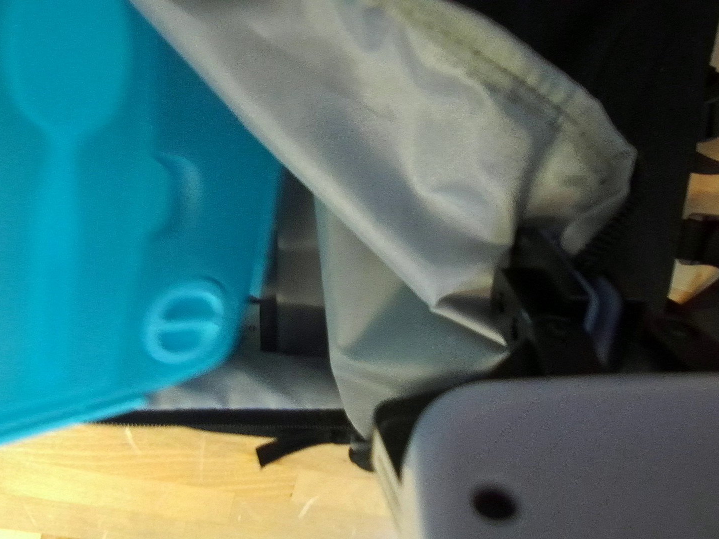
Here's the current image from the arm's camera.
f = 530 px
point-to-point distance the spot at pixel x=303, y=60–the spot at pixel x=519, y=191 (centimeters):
6.8
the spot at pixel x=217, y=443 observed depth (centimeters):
36.4
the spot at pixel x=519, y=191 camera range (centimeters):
14.5
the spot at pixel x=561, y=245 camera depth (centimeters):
14.4
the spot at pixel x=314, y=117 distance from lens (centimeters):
14.4
